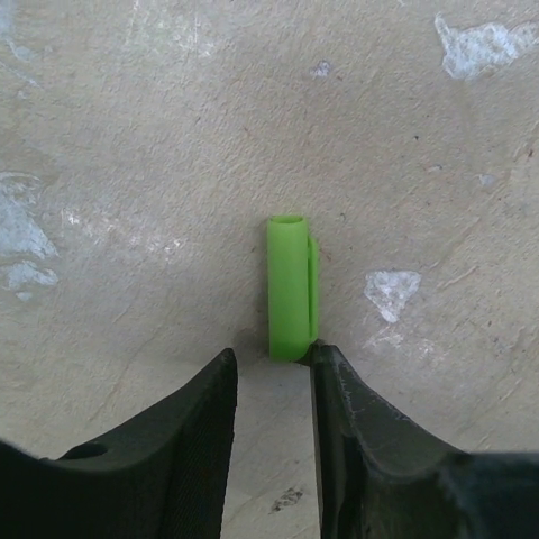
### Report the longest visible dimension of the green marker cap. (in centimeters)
4.3

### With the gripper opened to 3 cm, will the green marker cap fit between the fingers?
yes

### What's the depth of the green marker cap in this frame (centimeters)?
13.1

